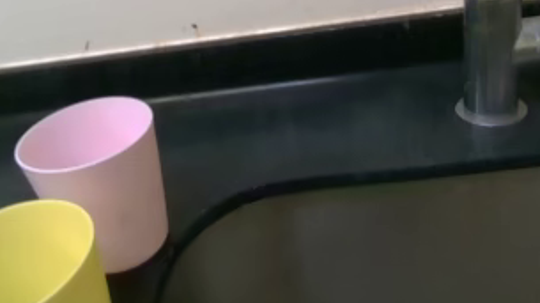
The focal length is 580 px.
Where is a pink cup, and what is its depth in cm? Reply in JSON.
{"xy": [91, 181], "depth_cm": 30.2}
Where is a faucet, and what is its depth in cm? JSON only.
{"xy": [507, 41], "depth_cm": 37.2}
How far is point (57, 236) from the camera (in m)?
0.28
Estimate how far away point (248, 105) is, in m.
0.48
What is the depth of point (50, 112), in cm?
52.2
